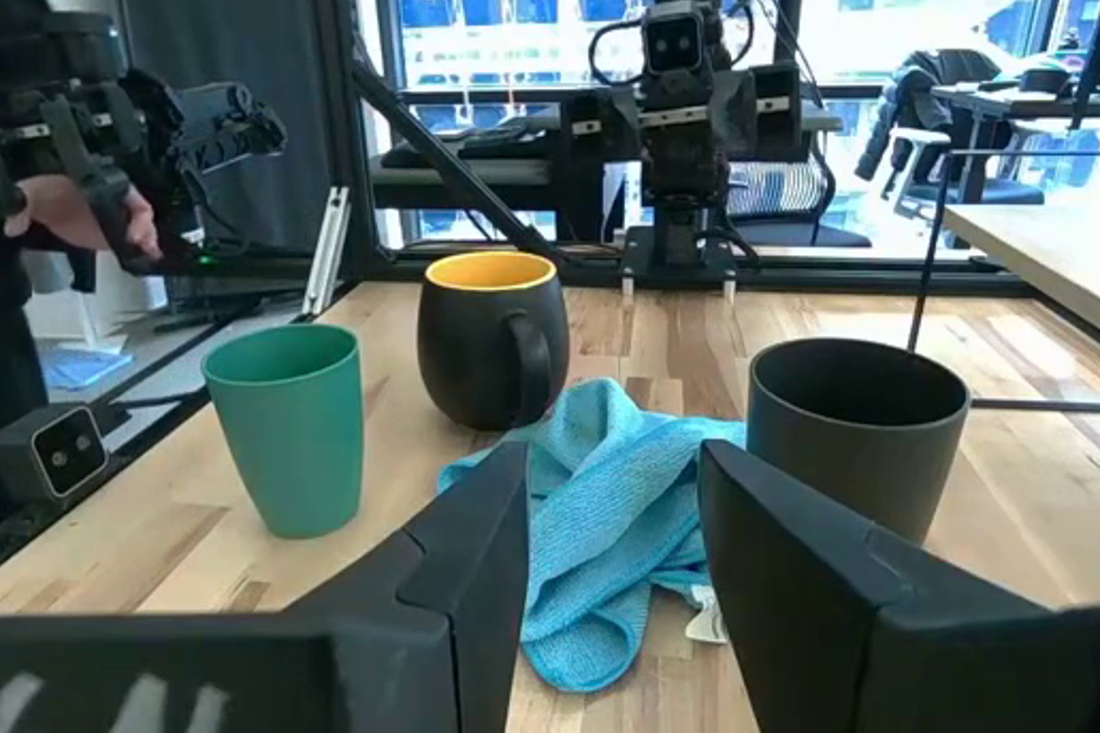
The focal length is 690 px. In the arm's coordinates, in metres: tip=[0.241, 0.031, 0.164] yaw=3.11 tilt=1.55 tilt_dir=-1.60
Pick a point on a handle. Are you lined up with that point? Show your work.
Handle: pixel (531, 341)
Spot straight below the gripper: below the picture
Offset right in the picture ≈ -0.028 m
Offset up in the picture ≈ 0.292 m
Picture right, in the arm's axes = (cos(yaw), sin(yaw)) = (cos(3.11), sin(3.11)) = (-1.000, 0.032)
Picture up, in the arm's axes = (-sin(yaw), cos(yaw)) = (-0.032, -1.000)
Move = offset right × picture right + offset up × picture up = -0.028 × (-1.000, 0.032) + 0.292 × (-0.032, -1.000) = (0.019, -0.293) m
Goal = tip + move = (0.241, 0.031) + (0.019, -0.293) = (0.260, -0.262) m
Distance to move = √(0.019² + (-0.293)²) = 0.294 m
Lined up (within 0.02 m)? 0.294 ≥ 0.02, so no
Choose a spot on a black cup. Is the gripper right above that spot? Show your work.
Black cup: pixel (858, 405)
Spot straight below the gripper: below the picture
Offset right in the picture ≈ 0.114 m
Offset up in the picture ≈ 0.165 m
Picture right, in the arm's axes = (cos(yaw), sin(yaw)) = (cos(3.11), sin(3.11)) = (-1.000, 0.032)
Picture up, in the arm's axes = (-sin(yaw), cos(yaw)) = (-0.032, -1.000)
Move = offset right × picture right + offset up × picture up = 0.114 × (-1.000, 0.032) + 0.165 × (-0.032, -1.000) = (-0.119, -0.161) m
Goal = tip + move = (0.241, 0.031) + (-0.119, -0.161) = (0.122, -0.130) m
Distance to move = √((-0.119)² + (-0.161)²) = 0.200 m
Lined up (within 0.02 m)? 0.200 ≥ 0.02, so no
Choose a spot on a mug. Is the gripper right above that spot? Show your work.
Mug: pixel (310, 465)
Spot straight below the gripper: below the picture
Offset right in the picture ≈ -0.139 m
Offset up in the picture ≈ 0.212 m
Picture right, in the arm's axes = (cos(yaw), sin(yaw)) = (cos(3.11), sin(3.11)) = (-1.000, 0.032)
Picture up, in the arm's axes = (-sin(yaw), cos(yaw)) = (-0.032, -1.000)
Move = offset right × picture right + offset up × picture up = -0.139 × (-1.000, 0.032) + 0.212 × (-0.032, -1.000) = (0.132, -0.216) m
Goal = tip + move = (0.241, 0.031) + (0.132, -0.216) = (0.373, -0.185) m
Distance to move = √(0.132² + (-0.216)²) = 0.253 m
Lined up (within 0.02 m)? 0.253 ≥ 0.02, so no
